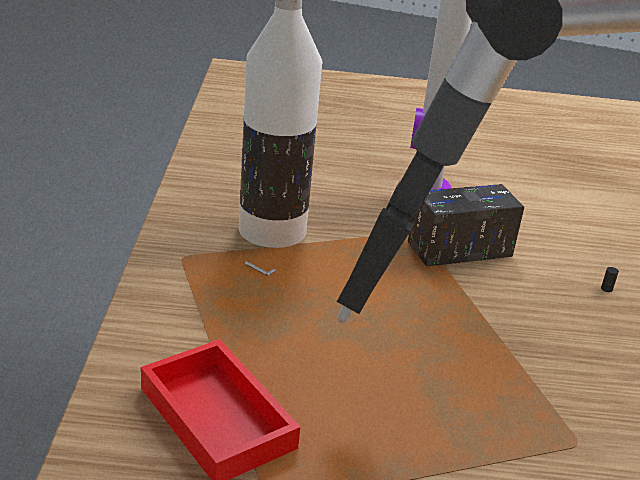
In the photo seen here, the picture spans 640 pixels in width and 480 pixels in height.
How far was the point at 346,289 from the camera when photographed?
820 millimetres

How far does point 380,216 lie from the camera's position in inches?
30.09

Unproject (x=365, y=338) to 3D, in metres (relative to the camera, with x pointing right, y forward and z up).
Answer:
(0.050, 0.997, -0.108)

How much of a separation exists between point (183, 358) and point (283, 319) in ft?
0.492

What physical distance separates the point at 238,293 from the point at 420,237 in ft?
0.809

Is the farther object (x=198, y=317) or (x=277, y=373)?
(x=198, y=317)

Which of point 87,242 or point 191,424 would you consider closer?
point 191,424

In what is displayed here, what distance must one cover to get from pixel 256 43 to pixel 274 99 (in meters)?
0.067

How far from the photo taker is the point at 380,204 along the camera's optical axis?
125.7 cm

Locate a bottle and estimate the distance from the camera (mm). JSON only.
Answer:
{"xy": [279, 130], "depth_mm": 1051}

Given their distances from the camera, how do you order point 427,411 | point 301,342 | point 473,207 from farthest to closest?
1. point 473,207
2. point 301,342
3. point 427,411

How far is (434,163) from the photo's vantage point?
2.465ft

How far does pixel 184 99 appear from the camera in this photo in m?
3.267

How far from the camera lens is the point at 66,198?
2609 millimetres

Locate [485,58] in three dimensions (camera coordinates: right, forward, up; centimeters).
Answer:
(12.8, 70.0, 14.0)

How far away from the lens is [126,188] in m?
2.688

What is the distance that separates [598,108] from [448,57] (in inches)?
23.23

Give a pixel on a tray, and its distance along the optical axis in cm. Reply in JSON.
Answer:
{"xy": [219, 410], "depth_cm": 87.7}

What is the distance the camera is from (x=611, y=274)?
43.55 inches
